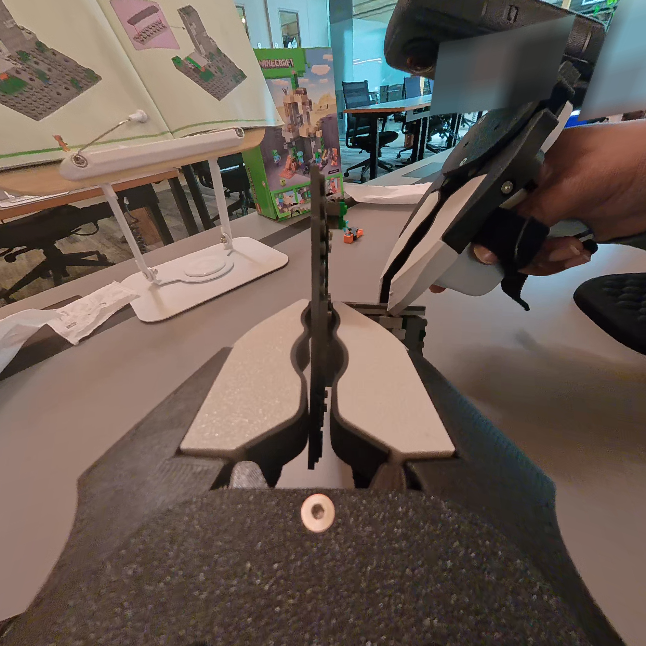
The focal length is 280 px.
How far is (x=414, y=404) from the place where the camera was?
7.5 cm

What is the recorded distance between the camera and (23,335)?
0.964ft

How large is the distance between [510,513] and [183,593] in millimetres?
58

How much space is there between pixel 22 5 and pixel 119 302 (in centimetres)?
28.0

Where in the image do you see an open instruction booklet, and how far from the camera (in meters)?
[136,65], 0.294 meters

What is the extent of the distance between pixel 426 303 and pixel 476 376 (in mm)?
111

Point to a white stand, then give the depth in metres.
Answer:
[207, 268], 0.420 metres

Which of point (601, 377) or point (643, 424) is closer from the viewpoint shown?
point (643, 424)

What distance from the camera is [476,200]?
142 mm

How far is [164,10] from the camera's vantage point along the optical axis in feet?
1.018

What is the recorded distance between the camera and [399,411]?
0.073 metres

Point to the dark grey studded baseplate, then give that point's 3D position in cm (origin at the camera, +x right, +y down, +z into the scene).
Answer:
(318, 278), at (-0.2, -1.7, 10.5)

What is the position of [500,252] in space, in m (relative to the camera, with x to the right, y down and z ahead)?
(0.100, -0.040, 0.156)

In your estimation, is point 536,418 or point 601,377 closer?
point 536,418

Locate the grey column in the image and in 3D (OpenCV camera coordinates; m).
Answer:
(403, 316), at (0.056, -0.005, 0.193)

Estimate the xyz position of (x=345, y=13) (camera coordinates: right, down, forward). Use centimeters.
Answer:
(39.8, -542.5, 482.4)

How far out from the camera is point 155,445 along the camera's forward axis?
63 millimetres

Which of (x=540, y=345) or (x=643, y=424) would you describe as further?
(x=540, y=345)

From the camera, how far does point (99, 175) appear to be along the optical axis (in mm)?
276

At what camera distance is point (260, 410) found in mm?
72

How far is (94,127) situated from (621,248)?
658 mm
